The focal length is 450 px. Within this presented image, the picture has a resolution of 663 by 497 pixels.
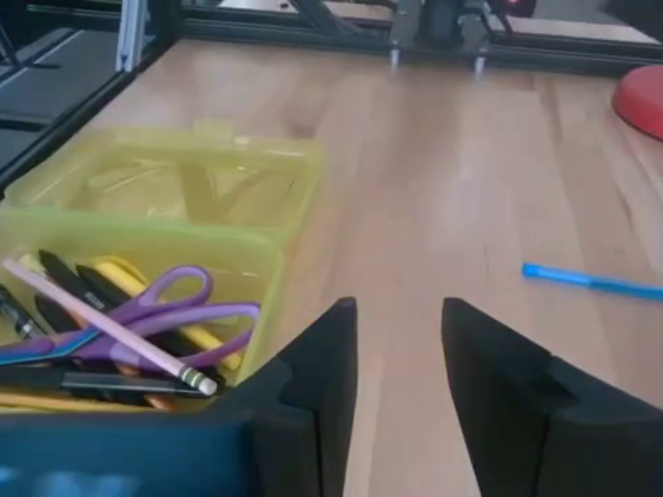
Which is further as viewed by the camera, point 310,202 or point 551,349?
point 310,202

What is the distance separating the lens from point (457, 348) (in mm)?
93

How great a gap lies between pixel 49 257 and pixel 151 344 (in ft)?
0.37

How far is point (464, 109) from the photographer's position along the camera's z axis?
1.608ft

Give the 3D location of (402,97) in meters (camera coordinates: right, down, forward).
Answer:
(0.082, -0.174, 0.511)

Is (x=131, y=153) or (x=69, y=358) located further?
(x=131, y=153)

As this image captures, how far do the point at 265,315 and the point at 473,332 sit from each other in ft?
0.62

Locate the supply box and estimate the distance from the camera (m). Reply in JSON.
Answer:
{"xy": [243, 164], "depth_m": 0.417}

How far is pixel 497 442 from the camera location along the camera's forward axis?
0.07 metres

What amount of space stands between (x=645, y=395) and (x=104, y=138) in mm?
491

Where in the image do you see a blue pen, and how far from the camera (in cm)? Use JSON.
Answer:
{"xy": [636, 289], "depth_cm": 30.2}

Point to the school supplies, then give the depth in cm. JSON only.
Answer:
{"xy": [104, 325], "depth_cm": 26.1}

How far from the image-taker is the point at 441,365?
26.9cm

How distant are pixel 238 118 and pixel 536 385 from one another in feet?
1.52

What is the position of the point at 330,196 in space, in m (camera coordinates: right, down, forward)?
(0.000, -0.044, 0.384)

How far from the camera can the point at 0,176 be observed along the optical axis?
406 millimetres

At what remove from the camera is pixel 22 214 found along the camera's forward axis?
1.045 ft

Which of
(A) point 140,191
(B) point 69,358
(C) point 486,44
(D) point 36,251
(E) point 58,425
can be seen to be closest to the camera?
(E) point 58,425

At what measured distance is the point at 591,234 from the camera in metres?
0.35

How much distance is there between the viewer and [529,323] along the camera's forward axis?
0.29m
